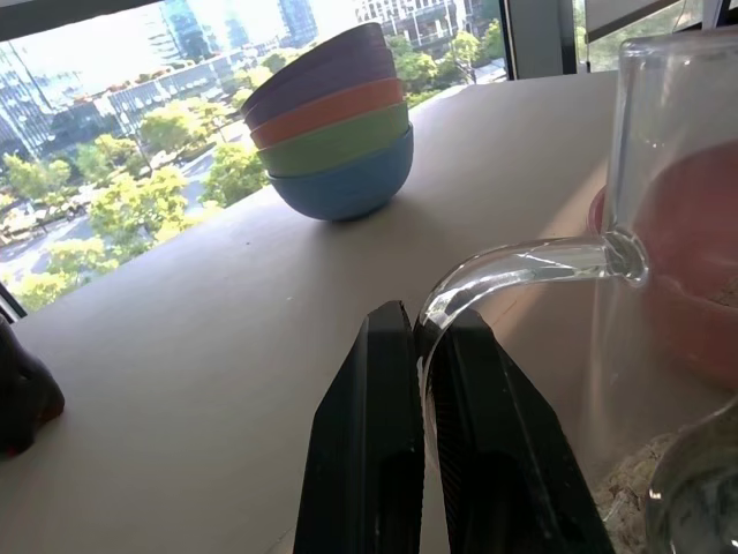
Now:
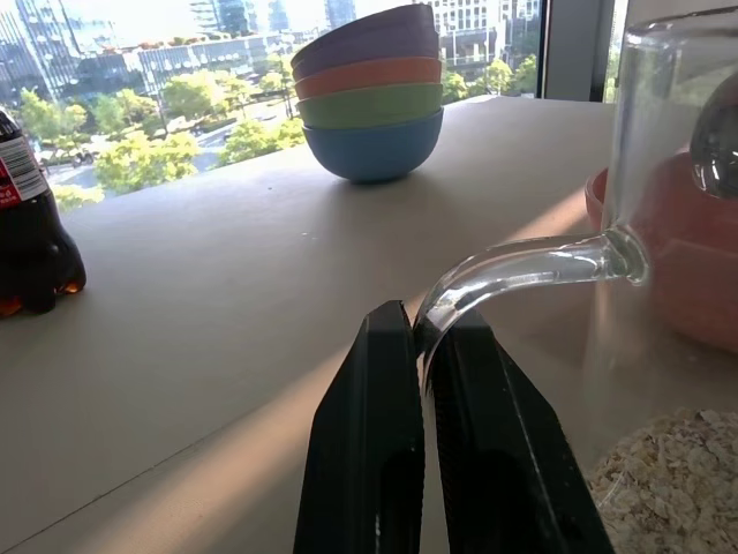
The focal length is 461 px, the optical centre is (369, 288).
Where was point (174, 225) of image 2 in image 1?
[157, 302]
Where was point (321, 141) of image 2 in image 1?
[290, 189]
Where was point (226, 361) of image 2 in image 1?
[219, 481]
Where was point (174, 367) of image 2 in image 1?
[167, 496]
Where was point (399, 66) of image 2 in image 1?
[354, 99]
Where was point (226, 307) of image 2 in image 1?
[215, 406]
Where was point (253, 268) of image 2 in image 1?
[239, 348]
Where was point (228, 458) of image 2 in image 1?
out of view
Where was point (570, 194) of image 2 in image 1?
[560, 200]
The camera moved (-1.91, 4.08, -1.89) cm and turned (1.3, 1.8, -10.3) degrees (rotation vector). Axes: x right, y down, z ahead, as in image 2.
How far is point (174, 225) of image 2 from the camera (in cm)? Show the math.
Same point in image 1: (157, 302)
Lens distortion: small
Without the rotation = (157, 302) rotated by (-1.3, -1.8, 10.3) degrees = (139, 273)
Parallax in y = 273 - 225 = 48 px
Pixels from centre = 273 - 288 = -15 px
Depth = (focal length × move down - pixels from centre × move ahead) / parallax = (461 × 4.08 - (-15) × (-1.89)) / 48 = (1880.88 - 28.35) / 48 = 1852.53 / 48 = 38.6 cm
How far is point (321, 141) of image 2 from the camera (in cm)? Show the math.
Same point in image 1: (290, 189)
Lens distortion: small
Without the rotation = (290, 189) rotated by (-1.3, -1.8, 10.3) degrees = (294, 186)
Parallax in y = 186 - 141 = 45 px
Pixels from centre = 186 - 288 = -102 px
Depth = (focal length × move down - pixels from centre × move ahead) / parallax = (461 × 4.08 - (-102) × (-1.89)) / 45 = (1880.88 - 192.78) / 45 = 1688.1 / 45 = 37.5 cm
